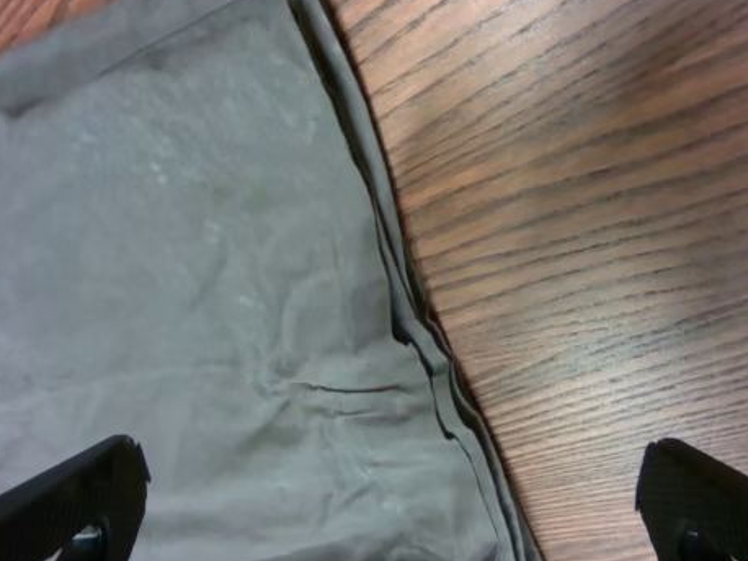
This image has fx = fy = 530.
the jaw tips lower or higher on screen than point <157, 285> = lower
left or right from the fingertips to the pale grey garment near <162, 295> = left
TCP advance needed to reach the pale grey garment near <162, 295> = 13.9 cm
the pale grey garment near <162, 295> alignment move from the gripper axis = 10.4 cm left, 3.8 cm down
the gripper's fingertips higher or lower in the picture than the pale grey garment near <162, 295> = lower
